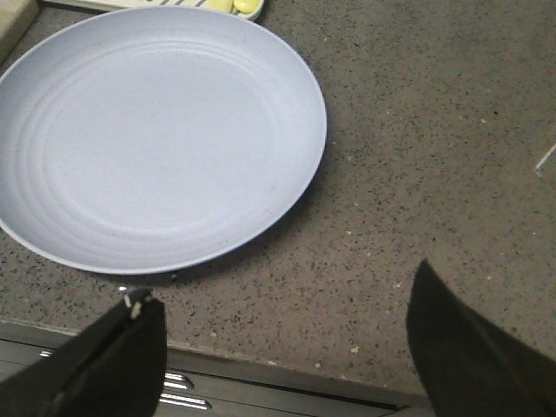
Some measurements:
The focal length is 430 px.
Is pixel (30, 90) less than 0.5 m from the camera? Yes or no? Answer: Yes
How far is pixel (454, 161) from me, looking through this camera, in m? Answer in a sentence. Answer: I'd estimate 0.310 m.
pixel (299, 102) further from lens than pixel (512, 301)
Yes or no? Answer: Yes
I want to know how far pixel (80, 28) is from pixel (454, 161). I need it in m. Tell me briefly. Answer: 0.295 m
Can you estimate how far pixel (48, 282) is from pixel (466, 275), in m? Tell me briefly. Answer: Roughly 0.250 m.
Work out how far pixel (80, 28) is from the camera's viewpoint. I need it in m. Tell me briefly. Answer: About 0.326 m from the camera.
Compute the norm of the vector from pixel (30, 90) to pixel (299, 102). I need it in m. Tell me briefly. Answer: approx 0.193 m
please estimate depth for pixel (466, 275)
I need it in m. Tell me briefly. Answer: Looks like 0.264 m.
